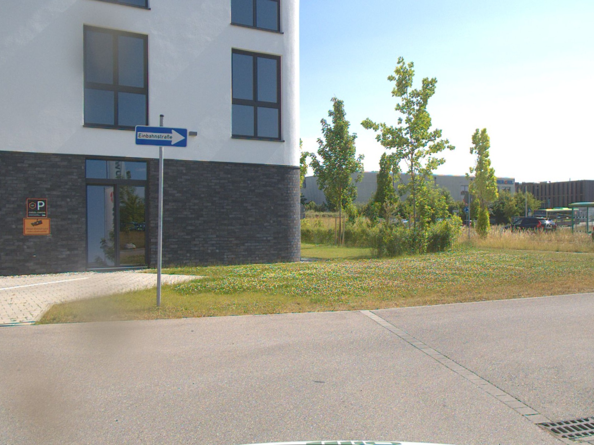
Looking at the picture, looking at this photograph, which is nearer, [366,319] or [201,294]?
[366,319]

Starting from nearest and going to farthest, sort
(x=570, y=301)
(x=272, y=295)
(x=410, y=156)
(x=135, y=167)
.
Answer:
(x=570, y=301) < (x=272, y=295) < (x=135, y=167) < (x=410, y=156)

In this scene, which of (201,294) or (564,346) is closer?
(564,346)

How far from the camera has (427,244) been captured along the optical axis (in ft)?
67.2

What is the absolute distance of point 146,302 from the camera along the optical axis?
10207 millimetres

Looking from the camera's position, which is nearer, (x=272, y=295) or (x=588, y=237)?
(x=272, y=295)

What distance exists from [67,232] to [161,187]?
267cm

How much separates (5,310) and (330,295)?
17.2ft

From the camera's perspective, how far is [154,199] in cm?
1659

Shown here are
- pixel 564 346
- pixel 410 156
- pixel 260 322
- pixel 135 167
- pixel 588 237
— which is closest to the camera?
pixel 564 346

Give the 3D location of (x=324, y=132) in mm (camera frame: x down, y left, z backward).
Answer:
(-4036, -1299, -28200)

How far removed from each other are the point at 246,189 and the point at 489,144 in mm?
18458

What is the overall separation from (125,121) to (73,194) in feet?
8.04

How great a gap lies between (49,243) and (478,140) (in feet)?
76.4

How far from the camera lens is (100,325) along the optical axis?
27.0 ft

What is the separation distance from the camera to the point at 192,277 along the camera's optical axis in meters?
13.7

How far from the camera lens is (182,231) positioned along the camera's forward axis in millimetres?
16990

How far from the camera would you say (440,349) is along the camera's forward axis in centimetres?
691

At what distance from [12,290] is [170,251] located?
5.13 metres

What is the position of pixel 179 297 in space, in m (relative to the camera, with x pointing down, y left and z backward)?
(1.30, 2.15, -11.10)

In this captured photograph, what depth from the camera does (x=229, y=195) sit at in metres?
17.6

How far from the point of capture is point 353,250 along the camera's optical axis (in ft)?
79.8

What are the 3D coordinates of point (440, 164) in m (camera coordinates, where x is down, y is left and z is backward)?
(-2.11, -5.51, -22.74)
